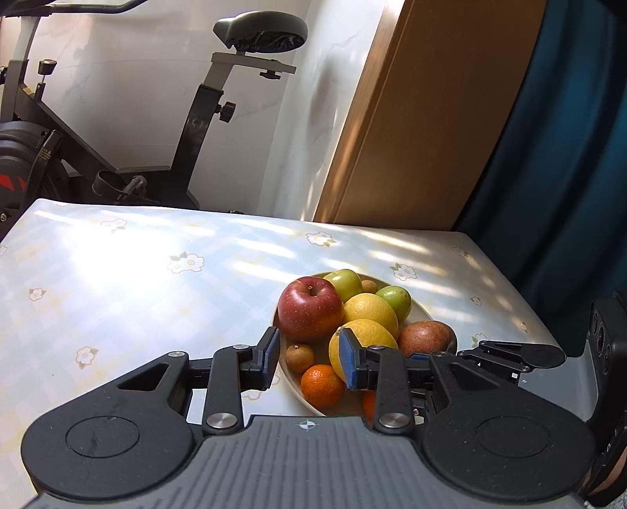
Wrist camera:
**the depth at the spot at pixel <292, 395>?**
The spot at pixel <292, 395> lies at roughly 0.241 m from the camera.

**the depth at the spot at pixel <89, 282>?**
The spot at pixel <89, 282> lies at roughly 0.260 m from the camera.

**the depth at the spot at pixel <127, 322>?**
The spot at pixel <127, 322> lies at roughly 0.245 m from the camera.

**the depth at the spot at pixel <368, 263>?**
The spot at pixel <368, 263> lies at roughly 0.424 m from the camera.

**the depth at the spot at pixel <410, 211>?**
The spot at pixel <410, 211> lies at roughly 0.554 m from the camera.

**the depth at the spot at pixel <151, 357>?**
The spot at pixel <151, 357> lies at roughly 0.228 m from the camera.

